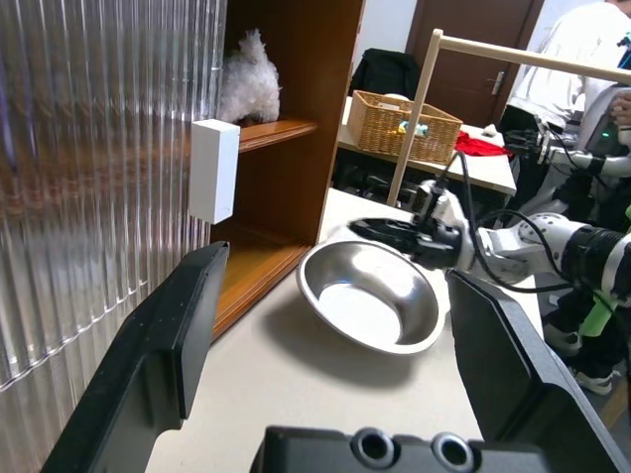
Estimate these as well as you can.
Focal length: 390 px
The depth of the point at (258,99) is 12.6 inches.
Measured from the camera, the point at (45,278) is 6.0 inches away.
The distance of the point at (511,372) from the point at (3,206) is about 6.2 inches.
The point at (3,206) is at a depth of 5.1 inches.
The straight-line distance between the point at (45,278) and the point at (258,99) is 8.6 inches.
